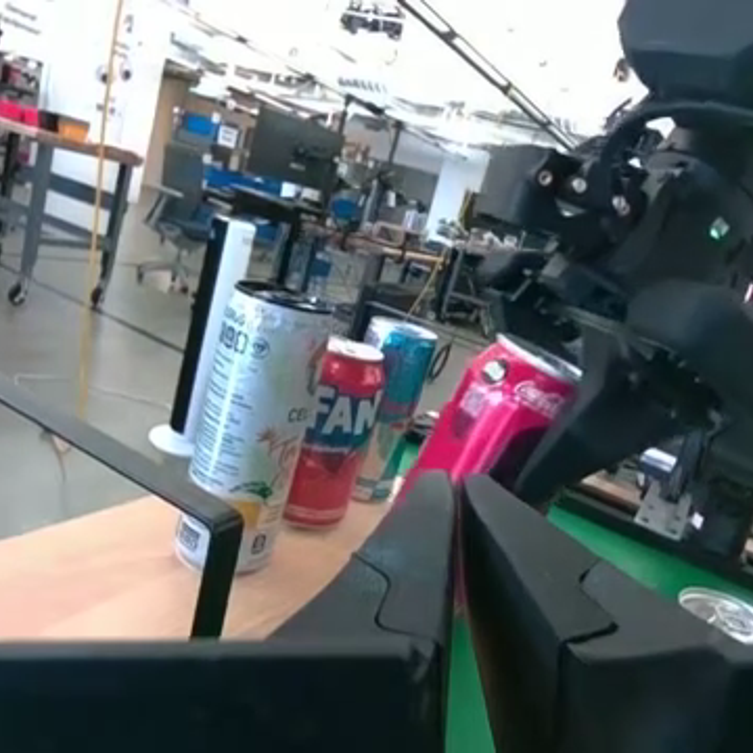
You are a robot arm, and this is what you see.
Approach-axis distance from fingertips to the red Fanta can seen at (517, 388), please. 16.5 cm.
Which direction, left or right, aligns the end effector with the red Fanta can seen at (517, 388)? Right.
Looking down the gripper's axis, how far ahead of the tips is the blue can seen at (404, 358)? 38.1 cm.
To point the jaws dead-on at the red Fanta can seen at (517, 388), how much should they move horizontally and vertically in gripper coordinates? Right 4.0 cm and down 4.2 cm.
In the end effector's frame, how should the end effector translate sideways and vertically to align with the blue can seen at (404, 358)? Left 0.4 cm and down 9.9 cm.
